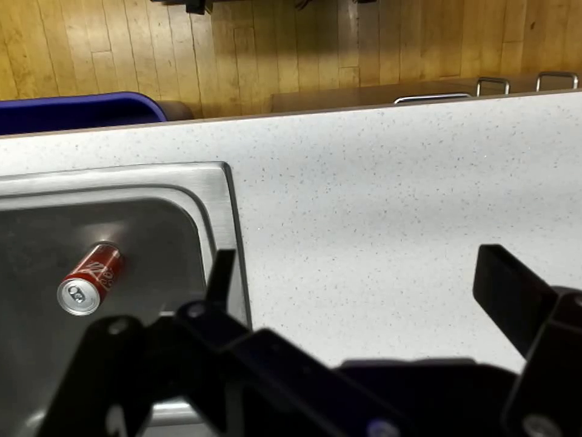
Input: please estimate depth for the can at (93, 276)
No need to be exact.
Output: approx. 56cm
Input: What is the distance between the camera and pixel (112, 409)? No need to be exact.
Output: approx. 8cm
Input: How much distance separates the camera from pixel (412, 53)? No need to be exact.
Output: approx. 125cm
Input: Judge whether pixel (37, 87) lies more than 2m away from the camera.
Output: no
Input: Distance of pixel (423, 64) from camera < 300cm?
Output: yes
